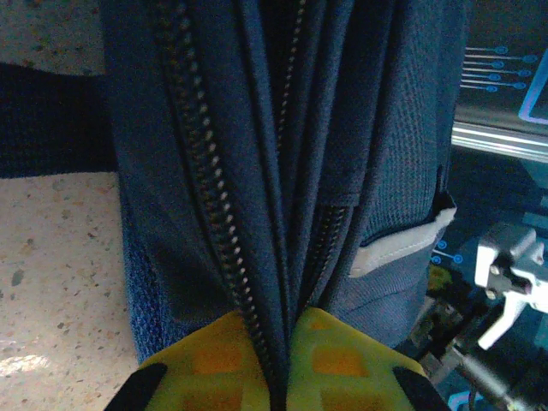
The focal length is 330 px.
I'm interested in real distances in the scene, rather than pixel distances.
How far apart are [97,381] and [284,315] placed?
0.131m

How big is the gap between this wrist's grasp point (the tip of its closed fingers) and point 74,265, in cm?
8.5

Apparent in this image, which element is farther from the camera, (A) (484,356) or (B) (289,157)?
(A) (484,356)

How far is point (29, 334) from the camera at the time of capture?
11.9 centimetres

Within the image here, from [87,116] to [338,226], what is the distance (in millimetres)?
77

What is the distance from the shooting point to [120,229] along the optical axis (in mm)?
138

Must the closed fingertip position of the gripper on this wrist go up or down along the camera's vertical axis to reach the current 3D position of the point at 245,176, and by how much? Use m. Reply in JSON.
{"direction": "up", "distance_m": 0.039}

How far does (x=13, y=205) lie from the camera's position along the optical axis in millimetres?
103

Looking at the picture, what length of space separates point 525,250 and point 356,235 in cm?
19.9

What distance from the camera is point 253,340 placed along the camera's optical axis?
6.4 centimetres

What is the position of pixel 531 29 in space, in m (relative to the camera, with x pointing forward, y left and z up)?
(0.446, -0.347, 0.237)

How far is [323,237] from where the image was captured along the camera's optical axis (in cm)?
8.0

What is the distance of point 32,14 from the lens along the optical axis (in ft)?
0.300

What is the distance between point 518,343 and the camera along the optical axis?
0.246m

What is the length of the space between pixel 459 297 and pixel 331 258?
0.775 ft

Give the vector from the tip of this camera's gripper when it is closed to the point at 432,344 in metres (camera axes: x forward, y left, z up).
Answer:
(0.173, -0.127, -0.078)

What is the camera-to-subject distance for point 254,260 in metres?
0.059

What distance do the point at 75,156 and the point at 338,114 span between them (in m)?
0.075

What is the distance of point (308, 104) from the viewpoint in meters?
0.064

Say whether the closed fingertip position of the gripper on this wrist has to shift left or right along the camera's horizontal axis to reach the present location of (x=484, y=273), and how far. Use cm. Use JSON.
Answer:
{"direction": "right", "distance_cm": 14.4}

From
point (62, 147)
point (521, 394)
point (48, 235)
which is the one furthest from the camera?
point (521, 394)

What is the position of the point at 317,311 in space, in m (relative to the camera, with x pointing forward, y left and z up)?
(0.086, -0.011, -0.027)

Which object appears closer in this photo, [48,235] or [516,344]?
[48,235]

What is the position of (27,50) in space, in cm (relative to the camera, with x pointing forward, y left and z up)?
(9.3, 6.9, 4.4)

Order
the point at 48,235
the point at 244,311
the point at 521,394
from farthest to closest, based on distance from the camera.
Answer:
the point at 521,394 → the point at 48,235 → the point at 244,311

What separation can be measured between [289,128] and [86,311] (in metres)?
0.122

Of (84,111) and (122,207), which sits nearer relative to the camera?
(84,111)
